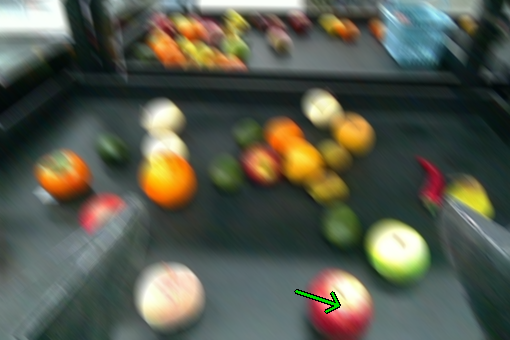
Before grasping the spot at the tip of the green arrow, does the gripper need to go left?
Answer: No
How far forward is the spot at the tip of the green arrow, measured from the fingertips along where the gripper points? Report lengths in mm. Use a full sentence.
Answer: Counting only the direction the gripper points, the spot at the tip of the green arrow is ahead of the jaw tips by 206 mm.
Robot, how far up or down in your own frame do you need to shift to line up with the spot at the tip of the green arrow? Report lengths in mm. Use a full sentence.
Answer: On the wrist cam picture, the spot at the tip of the green arrow is away from where the fingers aim, vertically, by 350 mm down.
